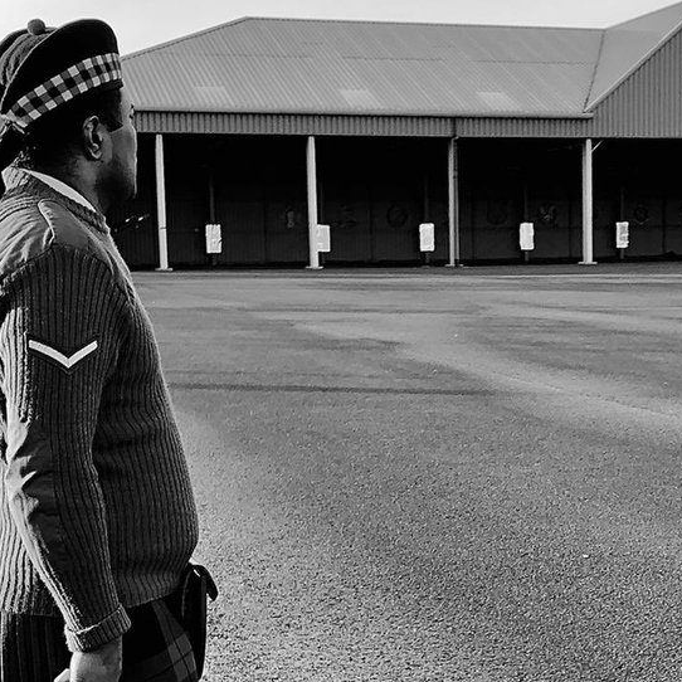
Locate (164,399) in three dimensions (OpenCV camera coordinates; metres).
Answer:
(-0.31, 0.11, 2.83)

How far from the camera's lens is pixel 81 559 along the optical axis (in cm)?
254

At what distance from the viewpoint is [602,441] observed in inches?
427

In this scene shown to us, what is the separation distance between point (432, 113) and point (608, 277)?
30.8 feet

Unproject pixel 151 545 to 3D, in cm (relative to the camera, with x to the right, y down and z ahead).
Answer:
(-33, 36, 275)

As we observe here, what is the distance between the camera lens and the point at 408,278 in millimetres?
37798

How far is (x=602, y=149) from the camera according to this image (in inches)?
2041

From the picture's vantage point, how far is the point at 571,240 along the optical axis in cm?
5345

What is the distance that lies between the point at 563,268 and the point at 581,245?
844cm

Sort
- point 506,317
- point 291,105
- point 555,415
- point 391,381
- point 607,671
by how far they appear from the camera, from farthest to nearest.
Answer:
1. point 291,105
2. point 506,317
3. point 391,381
4. point 555,415
5. point 607,671

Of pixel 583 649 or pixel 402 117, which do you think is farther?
pixel 402 117

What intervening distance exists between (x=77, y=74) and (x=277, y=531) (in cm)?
559

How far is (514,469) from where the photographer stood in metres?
9.72

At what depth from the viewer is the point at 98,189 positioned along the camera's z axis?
111 inches

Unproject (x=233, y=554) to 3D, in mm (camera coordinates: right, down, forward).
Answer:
(-522, 1035, 7615)

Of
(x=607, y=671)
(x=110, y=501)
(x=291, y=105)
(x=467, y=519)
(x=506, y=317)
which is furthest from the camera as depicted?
(x=291, y=105)

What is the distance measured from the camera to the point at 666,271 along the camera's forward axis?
4125 cm

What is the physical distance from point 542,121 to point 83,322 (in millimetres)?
43975

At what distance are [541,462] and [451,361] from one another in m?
6.42

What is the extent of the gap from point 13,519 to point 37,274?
0.40 meters

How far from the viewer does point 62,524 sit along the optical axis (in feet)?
8.29

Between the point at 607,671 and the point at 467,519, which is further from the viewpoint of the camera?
the point at 467,519
